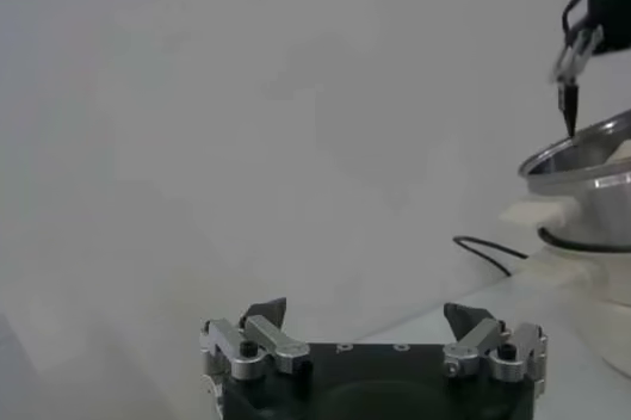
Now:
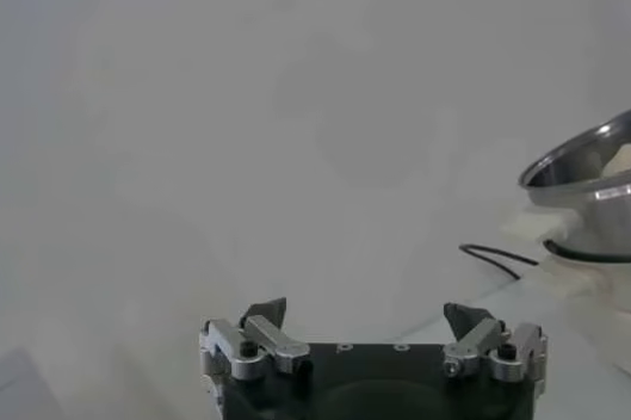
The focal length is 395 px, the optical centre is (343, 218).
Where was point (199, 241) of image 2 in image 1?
[194, 219]
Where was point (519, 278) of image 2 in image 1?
[510, 275]
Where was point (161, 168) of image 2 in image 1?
[159, 144]
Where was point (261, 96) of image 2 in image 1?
[264, 76]
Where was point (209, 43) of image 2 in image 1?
[214, 20]
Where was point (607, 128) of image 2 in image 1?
[611, 124]
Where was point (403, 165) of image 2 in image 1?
[403, 154]
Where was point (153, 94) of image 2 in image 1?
[155, 68]
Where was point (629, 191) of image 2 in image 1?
[628, 179]
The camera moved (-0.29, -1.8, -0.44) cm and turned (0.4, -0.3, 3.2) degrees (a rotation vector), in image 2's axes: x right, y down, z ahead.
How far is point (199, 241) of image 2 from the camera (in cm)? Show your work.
Same point in image 1: (194, 219)
Lens distortion: small
With the camera's turn undone = (194, 219) rotated by (-0.4, 0.3, -3.2) degrees = (197, 230)
Parallax in y = 230 − 241 = -11 px
Pixels from centre = 230 − 218 = 12 px
Depth = (focal length × move down − pixels from centre × move ahead) ÷ parallax = (395 × (-1.8) − 12 × (-0.44)) ÷ (-11) = (-711 − (-5.28)) ÷ (-11) = -705.72 ÷ (-11) = 64.2 cm
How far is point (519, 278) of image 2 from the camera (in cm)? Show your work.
Same point in image 1: (510, 275)
Lens distortion: small
With the camera's turn undone = (510, 275) rotated by (-0.4, 0.3, -3.2) degrees = (516, 268)
Parallax in y = 268 − 278 = -10 px
Pixels from centre = 268 − 218 = 50 px
Depth = (focal length × move down − pixels from centre × move ahead) ÷ parallax = (395 × (-1.8) − 50 × (-0.44)) ÷ (-10) = (-711 − (-22)) ÷ (-10) = -689 ÷ (-10) = 68.9 cm
